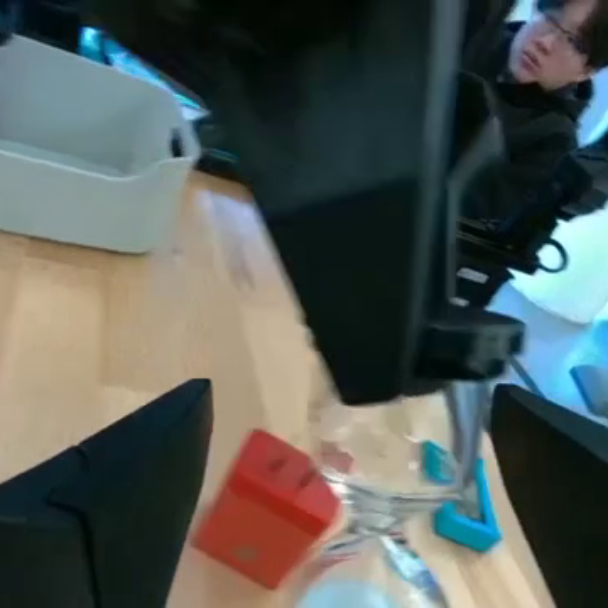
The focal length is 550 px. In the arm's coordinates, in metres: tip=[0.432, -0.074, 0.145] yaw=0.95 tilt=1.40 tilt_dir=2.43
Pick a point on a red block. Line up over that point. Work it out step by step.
Red block: pixel (259, 505)
Where the gripper would land: (349, 404)
Offset right in the image: about 0.021 m (measured in the arm's xy plane; from this camera angle, the point appears left of the landing spot)
Offset up in the image: about 0.059 m (measured in the arm's xy plane; from this camera angle, the point appears below the landing spot)
Image right, in the arm's axes = (cos(yaw), sin(yaw)) = (cos(0.95), sin(0.95)) = (0.582, 0.813)
Image up, in the arm's axes = (-sin(yaw), cos(yaw)) = (-0.813, 0.582)
Move = offset right * image right + offset up * image up = 0.021 * (0.582, 0.813) + 0.059 * (-0.813, 0.582) = (-0.036, 0.051) m
New position = tip + move = (0.432, -0.074) + (-0.036, 0.051) = (0.396, -0.023) m
Distance to move = sqrt((-0.036)^2 + 0.051^2) = 0.062 m
Lined up already (within 0.02 m)? 0.062 >= 0.02, so no
